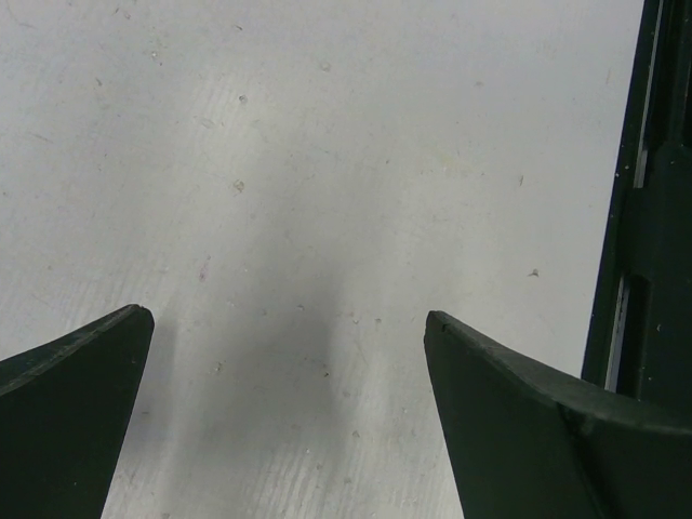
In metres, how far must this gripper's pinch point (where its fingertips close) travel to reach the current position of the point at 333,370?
0.068

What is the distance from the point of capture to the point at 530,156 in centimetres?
26.5

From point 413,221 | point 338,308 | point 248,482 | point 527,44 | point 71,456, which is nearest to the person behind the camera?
point 71,456

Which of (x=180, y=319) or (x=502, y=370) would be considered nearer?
(x=502, y=370)

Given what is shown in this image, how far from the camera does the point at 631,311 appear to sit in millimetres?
268

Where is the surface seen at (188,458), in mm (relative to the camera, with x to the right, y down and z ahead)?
(-64, 81, 182)

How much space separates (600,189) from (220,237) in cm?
21.2

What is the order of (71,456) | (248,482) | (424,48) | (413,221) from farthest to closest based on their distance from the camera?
(424,48), (413,221), (248,482), (71,456)

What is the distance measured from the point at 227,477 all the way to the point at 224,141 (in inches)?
5.76

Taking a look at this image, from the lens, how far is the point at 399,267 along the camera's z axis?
0.745 feet

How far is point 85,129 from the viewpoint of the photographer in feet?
0.637

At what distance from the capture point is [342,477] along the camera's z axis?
0.656 ft

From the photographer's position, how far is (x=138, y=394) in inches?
7.12

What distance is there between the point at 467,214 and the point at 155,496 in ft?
0.630

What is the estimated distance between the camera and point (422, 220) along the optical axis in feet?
0.775

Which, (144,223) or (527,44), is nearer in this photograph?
(144,223)

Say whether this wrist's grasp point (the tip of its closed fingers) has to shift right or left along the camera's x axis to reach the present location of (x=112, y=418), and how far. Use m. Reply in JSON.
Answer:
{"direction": "left", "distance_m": 0.042}

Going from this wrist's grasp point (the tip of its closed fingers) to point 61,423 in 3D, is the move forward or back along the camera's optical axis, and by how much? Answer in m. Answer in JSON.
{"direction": "back", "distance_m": 0.057}

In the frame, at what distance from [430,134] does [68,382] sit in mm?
206

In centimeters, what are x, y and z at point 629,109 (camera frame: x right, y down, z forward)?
(16.9, -9.0, 29.6)

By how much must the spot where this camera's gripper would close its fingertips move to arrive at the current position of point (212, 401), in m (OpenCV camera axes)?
(-0.036, 0.040, 0.041)

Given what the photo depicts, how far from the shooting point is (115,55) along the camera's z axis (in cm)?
20.4

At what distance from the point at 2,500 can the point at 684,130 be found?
37.2 cm

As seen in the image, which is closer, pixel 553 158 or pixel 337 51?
pixel 337 51

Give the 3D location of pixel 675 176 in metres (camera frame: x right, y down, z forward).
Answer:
(0.194, -0.049, 0.295)

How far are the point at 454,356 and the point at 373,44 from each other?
0.187 metres

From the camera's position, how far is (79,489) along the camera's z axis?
99mm
